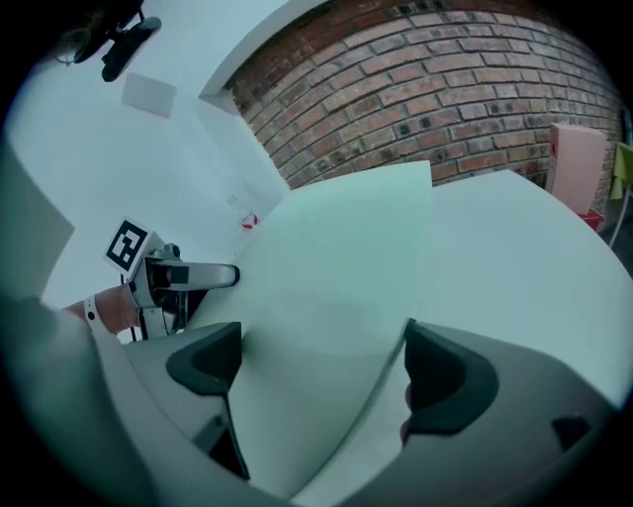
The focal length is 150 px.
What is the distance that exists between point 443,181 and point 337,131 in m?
0.434

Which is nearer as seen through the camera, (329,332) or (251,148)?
(329,332)

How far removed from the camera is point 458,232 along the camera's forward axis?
0.567 ft

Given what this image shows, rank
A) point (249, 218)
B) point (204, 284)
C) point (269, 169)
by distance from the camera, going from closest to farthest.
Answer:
point (204, 284) → point (249, 218) → point (269, 169)

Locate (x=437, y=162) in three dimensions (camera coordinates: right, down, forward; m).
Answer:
(0.419, -0.317, 0.409)

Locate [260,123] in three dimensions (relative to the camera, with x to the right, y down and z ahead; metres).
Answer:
(-0.246, -0.528, 0.482)

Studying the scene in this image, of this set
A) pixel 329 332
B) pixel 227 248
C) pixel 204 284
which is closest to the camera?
pixel 329 332

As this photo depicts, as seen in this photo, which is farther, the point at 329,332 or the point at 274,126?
the point at 274,126

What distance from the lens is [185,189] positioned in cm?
40.7

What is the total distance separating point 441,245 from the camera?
0.177 metres

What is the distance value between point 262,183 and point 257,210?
12.8 centimetres

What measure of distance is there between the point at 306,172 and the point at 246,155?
248 millimetres

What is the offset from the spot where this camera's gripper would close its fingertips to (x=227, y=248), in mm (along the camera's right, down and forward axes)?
(-339, -66, 403)

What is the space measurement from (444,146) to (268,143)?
675mm

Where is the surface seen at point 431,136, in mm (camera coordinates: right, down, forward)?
(376, -391, 361)

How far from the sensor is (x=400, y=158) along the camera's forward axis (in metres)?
0.449

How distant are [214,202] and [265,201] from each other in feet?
0.671

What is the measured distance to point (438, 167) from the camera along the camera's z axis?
0.418 meters

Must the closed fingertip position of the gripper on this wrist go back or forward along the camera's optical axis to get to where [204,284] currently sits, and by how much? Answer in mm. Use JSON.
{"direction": "forward", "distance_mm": 32}

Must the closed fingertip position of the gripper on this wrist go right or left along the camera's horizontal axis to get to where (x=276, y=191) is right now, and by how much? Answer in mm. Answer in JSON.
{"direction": "left", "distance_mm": 179}

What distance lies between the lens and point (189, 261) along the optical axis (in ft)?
1.265

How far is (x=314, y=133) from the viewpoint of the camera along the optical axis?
47.2 centimetres

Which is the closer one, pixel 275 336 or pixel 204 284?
pixel 275 336

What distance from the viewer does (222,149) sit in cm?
40.7

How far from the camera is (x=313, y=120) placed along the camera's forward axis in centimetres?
44.1

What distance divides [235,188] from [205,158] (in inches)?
6.97

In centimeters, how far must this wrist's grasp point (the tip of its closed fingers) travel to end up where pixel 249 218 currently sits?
43.3
